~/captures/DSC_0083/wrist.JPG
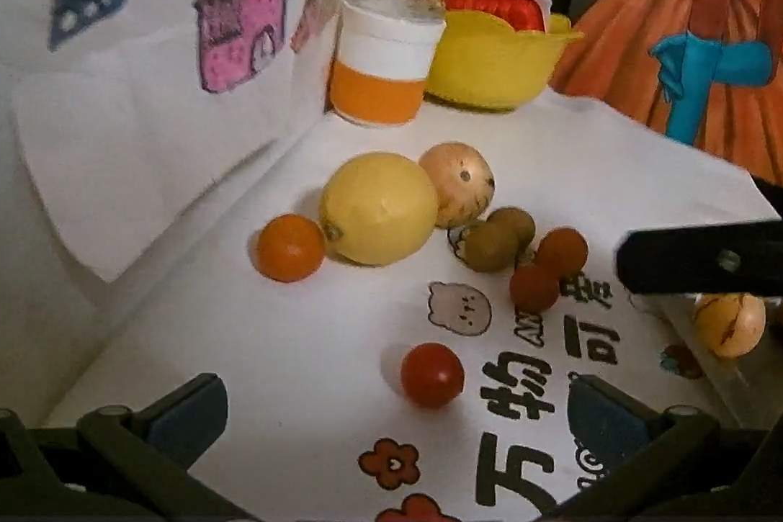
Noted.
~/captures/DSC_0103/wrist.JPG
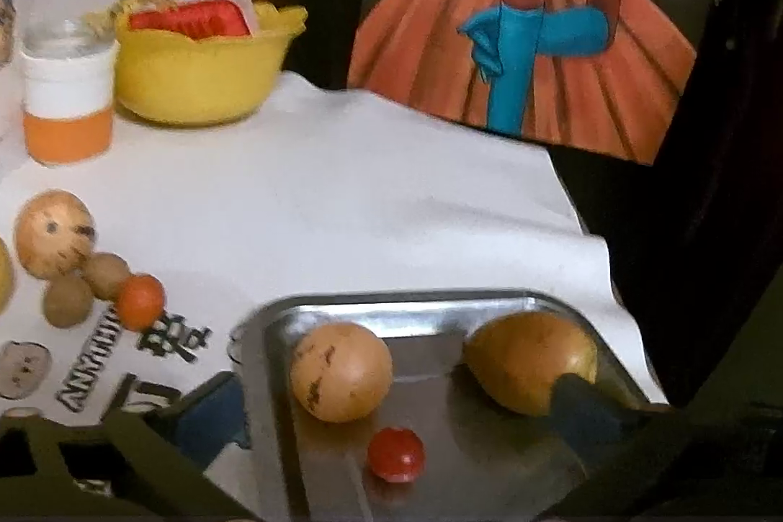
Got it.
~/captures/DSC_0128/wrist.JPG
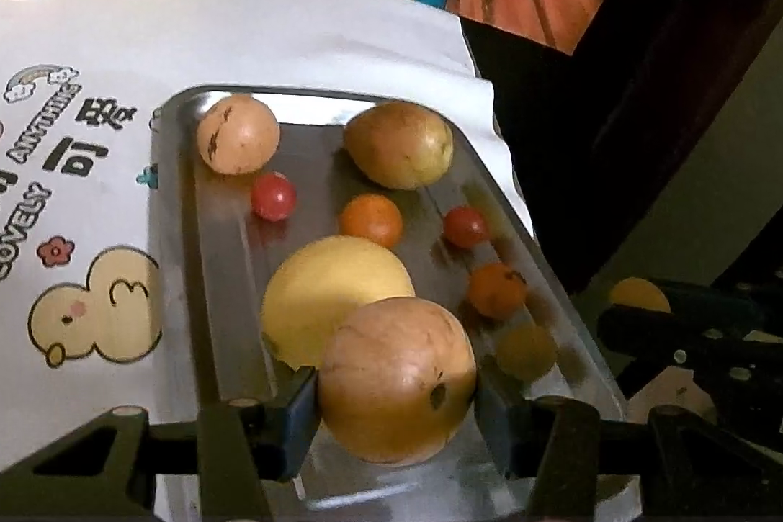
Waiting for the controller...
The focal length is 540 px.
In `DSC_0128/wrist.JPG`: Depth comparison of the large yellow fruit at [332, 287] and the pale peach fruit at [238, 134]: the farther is the pale peach fruit.
